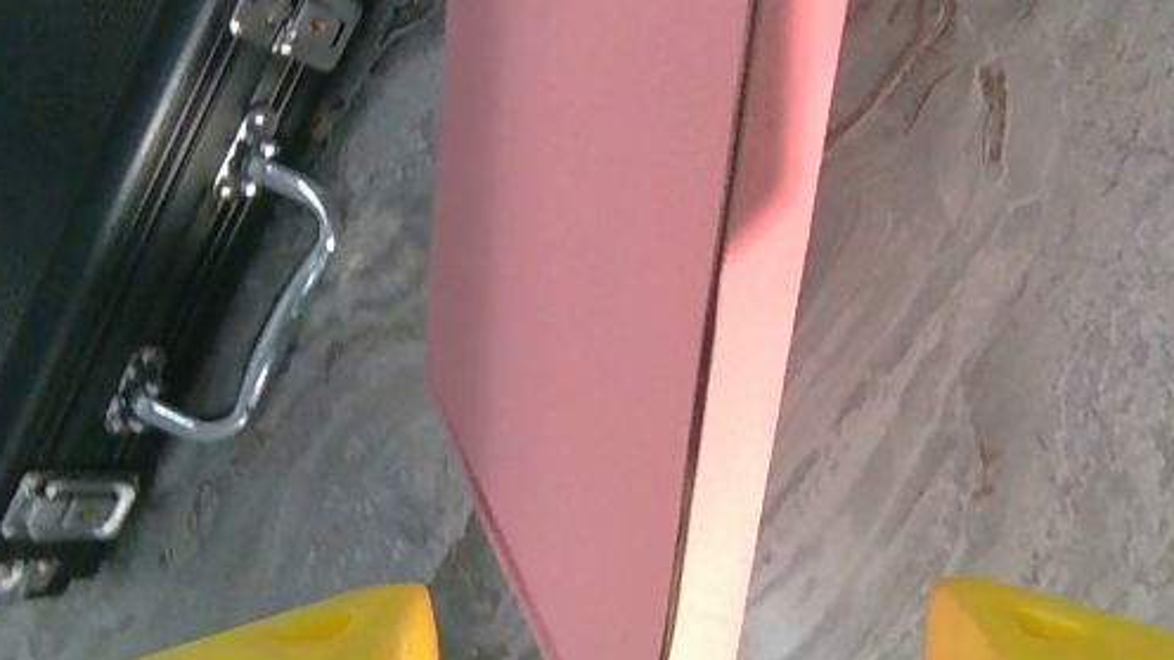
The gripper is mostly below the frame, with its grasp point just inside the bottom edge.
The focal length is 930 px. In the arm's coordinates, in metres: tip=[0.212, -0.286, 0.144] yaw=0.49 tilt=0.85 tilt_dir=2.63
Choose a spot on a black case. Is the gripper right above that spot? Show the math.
Black case: at (62, 143)
Spot straight below the gripper: (992, 569)
Error right in the picture ≈ -0.275 m
Error up in the picture ≈ 0.133 m
Picture right, in the arm's axes = (cos(yaw), sin(yaw)) = (cos(0.49), sin(0.49)) = (0.882, 0.471)
Picture up, in the arm's axes = (-sin(yaw), cos(yaw)) = (-0.471, 0.882)
Move = error right * picture right + error up * picture up = -0.275 * (0.882, 0.471) + 0.133 * (-0.471, 0.882) = (-0.305, -0.012) m
New position = tip + move = (0.212, -0.286) + (-0.305, -0.012) = (-0.093, -0.298) m
Distance to move = sqrt((-0.305)^2 + (-0.012)^2) = 0.305 m
Lined up (within 0.02 m)? 0.305 >= 0.02, so no
